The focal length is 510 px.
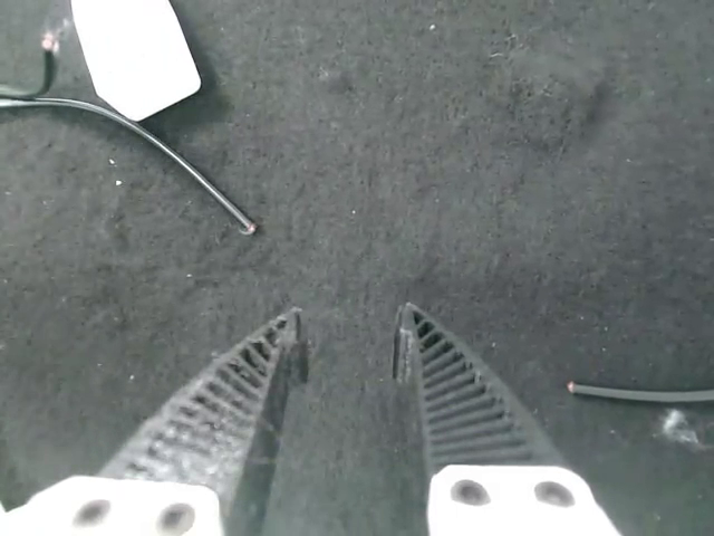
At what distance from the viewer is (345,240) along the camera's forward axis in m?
0.17

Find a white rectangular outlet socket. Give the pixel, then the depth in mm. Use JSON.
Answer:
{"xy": [134, 50], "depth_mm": 166}

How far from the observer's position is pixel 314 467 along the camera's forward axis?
6.37 inches

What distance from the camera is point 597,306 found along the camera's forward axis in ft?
0.50

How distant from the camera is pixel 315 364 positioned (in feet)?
0.54

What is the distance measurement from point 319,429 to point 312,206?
0.241 ft

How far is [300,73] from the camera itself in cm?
17.8

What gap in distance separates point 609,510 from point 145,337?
0.16 m

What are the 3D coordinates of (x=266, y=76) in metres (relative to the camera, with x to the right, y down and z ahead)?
(-0.030, -0.066, 0.180)

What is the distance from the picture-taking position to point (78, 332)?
18.0 cm

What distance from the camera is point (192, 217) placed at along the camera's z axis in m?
0.18

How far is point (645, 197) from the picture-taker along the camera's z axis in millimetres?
155

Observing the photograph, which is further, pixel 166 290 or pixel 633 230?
pixel 166 290

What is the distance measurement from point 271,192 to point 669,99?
130 mm

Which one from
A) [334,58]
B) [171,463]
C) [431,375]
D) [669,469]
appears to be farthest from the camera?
[334,58]

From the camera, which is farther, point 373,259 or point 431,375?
point 373,259

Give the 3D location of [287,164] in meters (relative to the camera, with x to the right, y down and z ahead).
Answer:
(-0.022, -0.034, 0.175)

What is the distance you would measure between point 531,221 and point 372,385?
0.07 metres
